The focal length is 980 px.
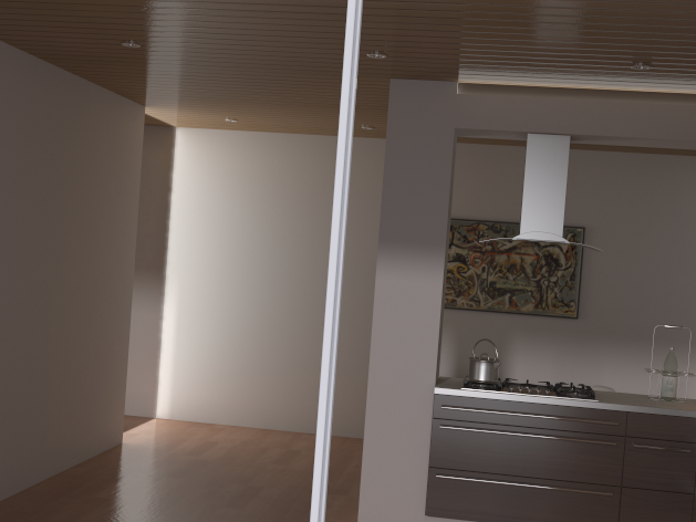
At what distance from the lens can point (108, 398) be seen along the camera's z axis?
7524mm

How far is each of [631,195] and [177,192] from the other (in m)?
4.06

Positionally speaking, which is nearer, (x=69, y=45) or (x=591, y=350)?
(x=69, y=45)

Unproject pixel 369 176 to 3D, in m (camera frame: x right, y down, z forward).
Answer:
(0.19, -0.76, 8.81)

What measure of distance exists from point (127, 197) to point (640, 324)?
4.44 metres

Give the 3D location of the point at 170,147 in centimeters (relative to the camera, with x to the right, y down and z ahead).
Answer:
(-163, -105, 908)

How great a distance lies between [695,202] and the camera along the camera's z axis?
8.40 metres

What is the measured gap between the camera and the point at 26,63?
231 inches

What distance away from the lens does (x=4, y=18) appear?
4960mm

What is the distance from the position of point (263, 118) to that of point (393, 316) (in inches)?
112

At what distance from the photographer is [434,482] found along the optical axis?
5704mm

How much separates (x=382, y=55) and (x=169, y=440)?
4.22m

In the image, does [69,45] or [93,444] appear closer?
[69,45]

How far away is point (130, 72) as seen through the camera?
248 inches

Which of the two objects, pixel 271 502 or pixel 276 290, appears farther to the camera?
pixel 276 290

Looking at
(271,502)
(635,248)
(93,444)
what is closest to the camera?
(271,502)

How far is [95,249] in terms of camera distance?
23.2ft

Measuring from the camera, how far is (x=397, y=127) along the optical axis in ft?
19.1

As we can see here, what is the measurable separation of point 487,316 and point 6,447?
170 inches

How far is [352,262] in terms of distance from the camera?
8.83 meters

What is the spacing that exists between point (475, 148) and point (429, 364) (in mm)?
3365

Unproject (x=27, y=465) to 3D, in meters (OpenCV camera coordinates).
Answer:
(-2.04, 1.30, 6.24)

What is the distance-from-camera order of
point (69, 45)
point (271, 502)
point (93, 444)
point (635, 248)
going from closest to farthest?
point (69, 45) < point (271, 502) < point (93, 444) < point (635, 248)
